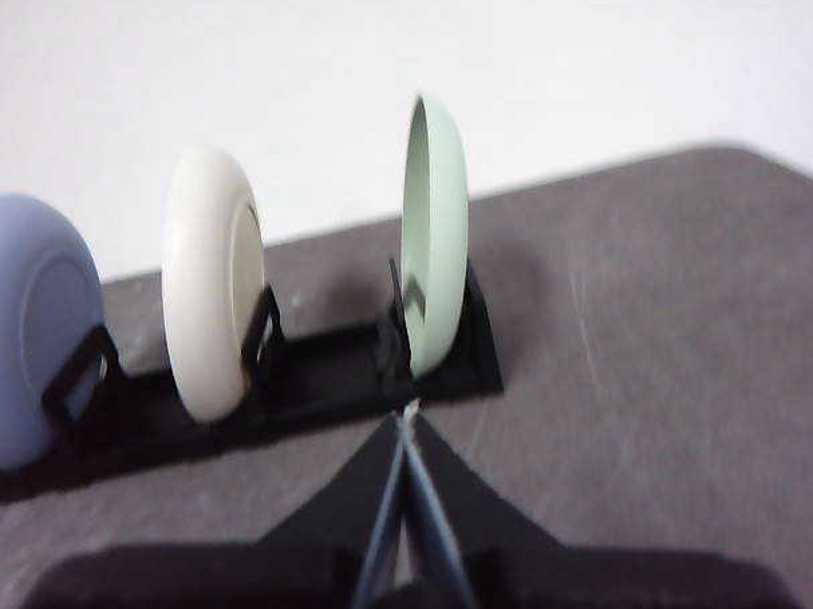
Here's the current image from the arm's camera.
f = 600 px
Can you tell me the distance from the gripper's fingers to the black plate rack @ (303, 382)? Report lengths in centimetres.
36.7 centimetres in a straight line.

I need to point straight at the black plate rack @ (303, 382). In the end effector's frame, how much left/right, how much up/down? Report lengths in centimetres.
The alignment correction needed for the black plate rack @ (303, 382) in the end effector's frame is 8.3 centimetres to the left and 15.7 centimetres down.

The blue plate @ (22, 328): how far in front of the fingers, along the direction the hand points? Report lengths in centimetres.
About 24.7 centimetres along the axis.

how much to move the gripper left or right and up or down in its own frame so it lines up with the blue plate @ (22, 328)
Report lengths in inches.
The sideways and vertical offset from the gripper's axis to the blue plate @ (22, 328) is 9.8 inches to the left and 3.1 inches down.

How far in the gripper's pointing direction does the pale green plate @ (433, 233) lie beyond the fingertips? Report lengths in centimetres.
About 21.5 centimetres.

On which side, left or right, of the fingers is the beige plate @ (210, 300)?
I'd say left.

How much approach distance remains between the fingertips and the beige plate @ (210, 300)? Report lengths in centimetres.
Still 21.6 centimetres.

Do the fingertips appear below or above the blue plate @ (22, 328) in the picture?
In the picture, the fingertips are below the blue plate @ (22, 328).

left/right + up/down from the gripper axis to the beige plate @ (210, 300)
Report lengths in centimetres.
Aligning the claw with the beige plate @ (210, 300) in the end effector's frame takes 11.4 centimetres to the left and 4.8 centimetres down.

